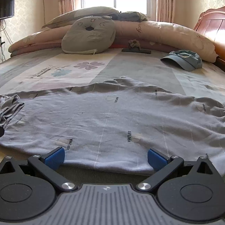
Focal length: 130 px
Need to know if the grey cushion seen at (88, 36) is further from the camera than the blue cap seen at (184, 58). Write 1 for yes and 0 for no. 1
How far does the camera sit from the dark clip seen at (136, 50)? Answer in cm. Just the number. 64.3
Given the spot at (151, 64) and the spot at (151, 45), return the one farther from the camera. spot at (151, 45)
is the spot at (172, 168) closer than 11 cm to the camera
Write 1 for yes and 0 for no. 1
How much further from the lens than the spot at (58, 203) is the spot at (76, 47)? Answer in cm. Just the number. 57.3
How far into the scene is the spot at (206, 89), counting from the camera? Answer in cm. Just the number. 32.1
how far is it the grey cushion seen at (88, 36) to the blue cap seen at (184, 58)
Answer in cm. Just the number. 49.5
